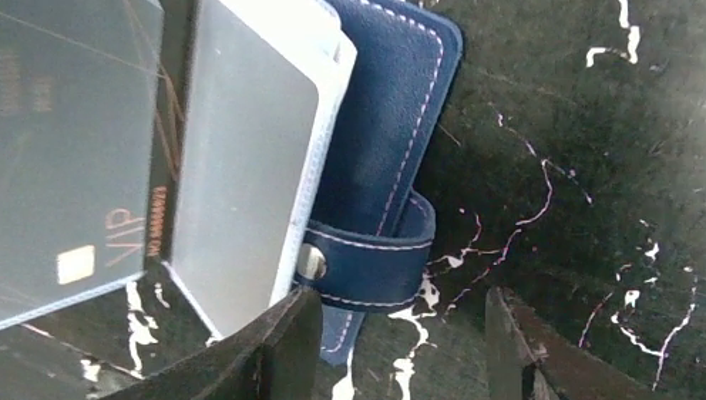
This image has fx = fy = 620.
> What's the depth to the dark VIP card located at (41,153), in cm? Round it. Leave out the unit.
14
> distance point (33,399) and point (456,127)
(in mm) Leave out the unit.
239
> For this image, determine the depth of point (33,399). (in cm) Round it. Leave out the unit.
28
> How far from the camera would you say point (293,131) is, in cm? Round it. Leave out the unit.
13
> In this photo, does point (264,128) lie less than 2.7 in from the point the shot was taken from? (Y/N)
N
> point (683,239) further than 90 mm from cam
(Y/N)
Y
